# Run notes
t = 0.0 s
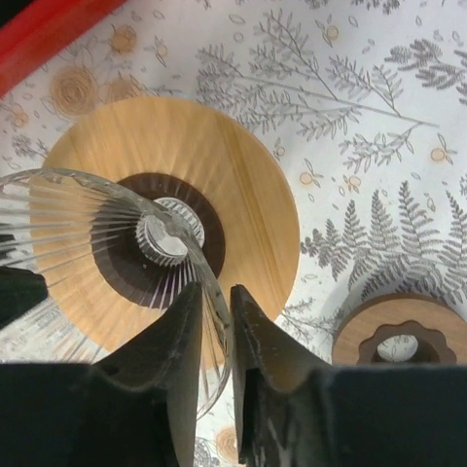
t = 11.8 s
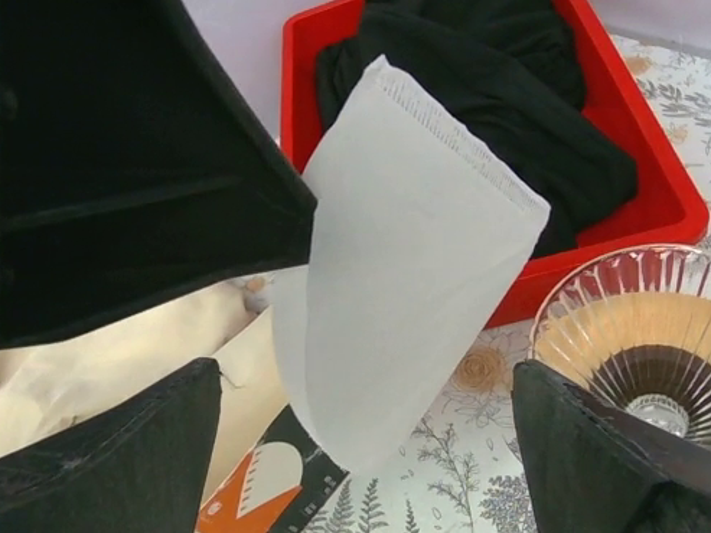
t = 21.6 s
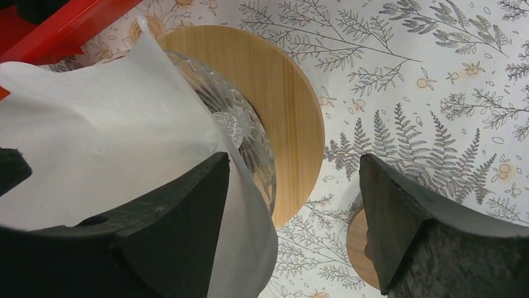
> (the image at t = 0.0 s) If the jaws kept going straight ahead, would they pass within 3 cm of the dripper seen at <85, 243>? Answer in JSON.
{"result": false}
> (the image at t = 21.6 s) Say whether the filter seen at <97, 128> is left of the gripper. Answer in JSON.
{"result": true}
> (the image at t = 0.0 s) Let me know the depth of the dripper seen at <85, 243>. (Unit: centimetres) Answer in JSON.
{"result_cm": 18.2}
